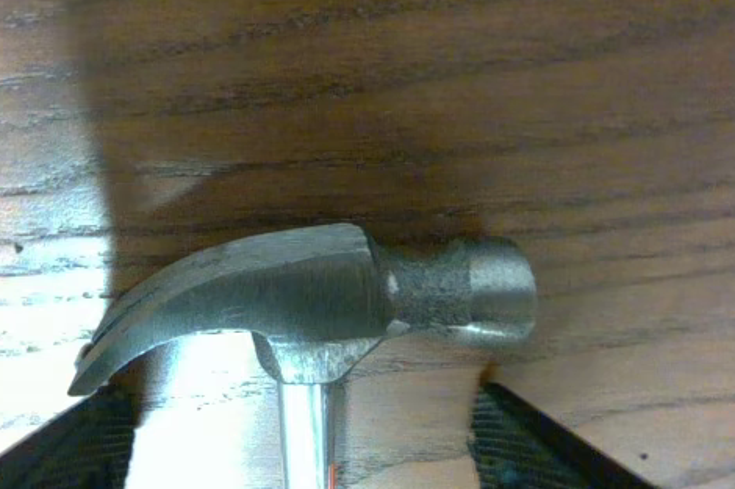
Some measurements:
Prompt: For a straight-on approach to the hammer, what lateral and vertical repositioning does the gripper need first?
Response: 0.004 m to the right, then 0.036 m up

